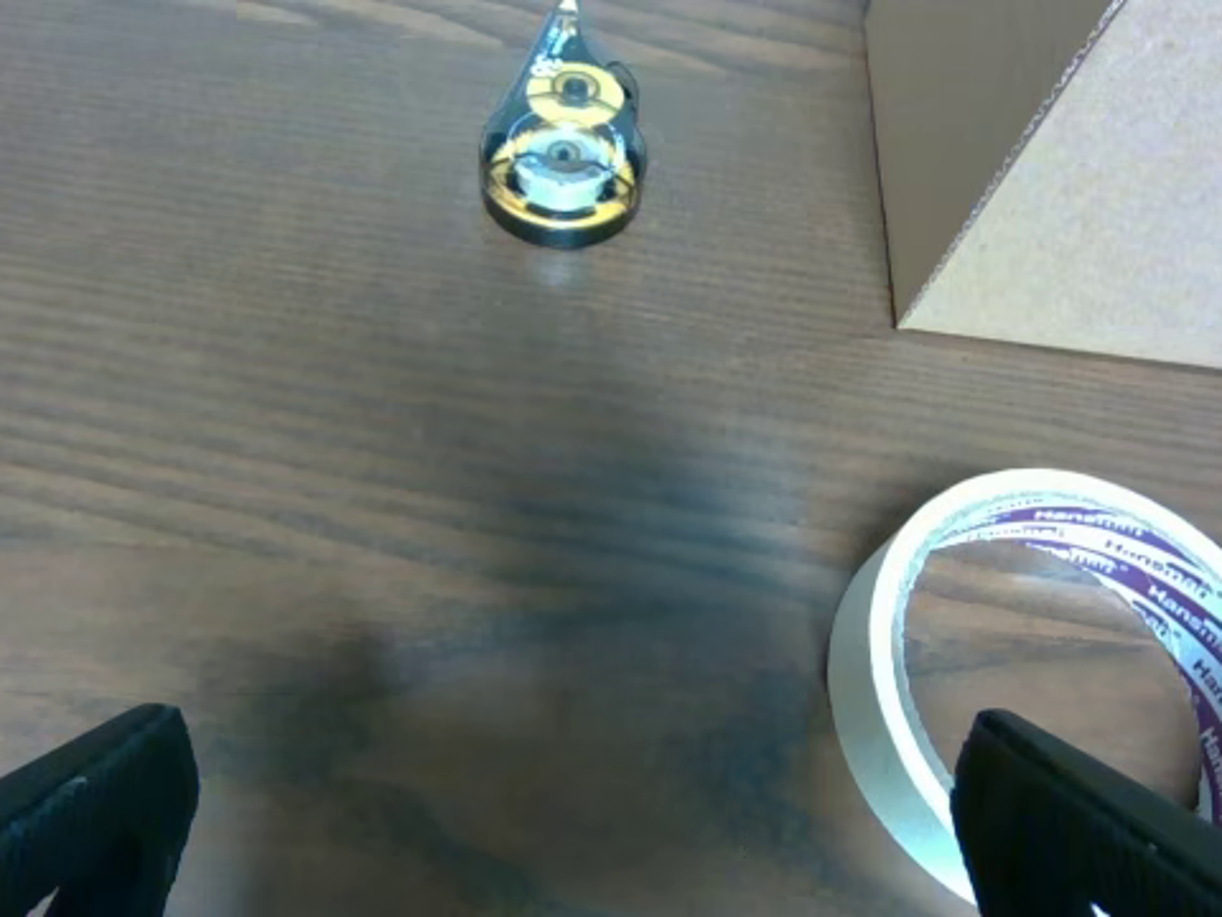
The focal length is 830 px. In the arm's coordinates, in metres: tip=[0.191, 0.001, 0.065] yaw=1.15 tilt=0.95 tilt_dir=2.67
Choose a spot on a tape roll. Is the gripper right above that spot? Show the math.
Tape roll: at (1052, 510)
Where the gripper would land: (536, 815)
Gap right in the picture ≈ 0.111 m
Gap up in the picture ≈ 0.062 m
Picture right, in the arm's axes = (cos(yaw), sin(yaw)) = (cos(1.15), sin(1.15)) = (0.408, 0.913)
Picture up, in the arm's axes = (-sin(yaw), cos(yaw)) = (-0.913, 0.408)
Move = gap right × picture right + gap up × picture up = 0.111 × (0.408, 0.913) + 0.062 × (-0.913, 0.408) = (-0.011, 0.127) m
Target = tip + move = (0.191, 0.001) + (-0.011, 0.127) = (0.180, 0.128) m
Length of the move = √((-0.011)² + 0.127²) = 0.127 m
Lined up (within 0.02 m)? 0.127 ≥ 0.02, so no
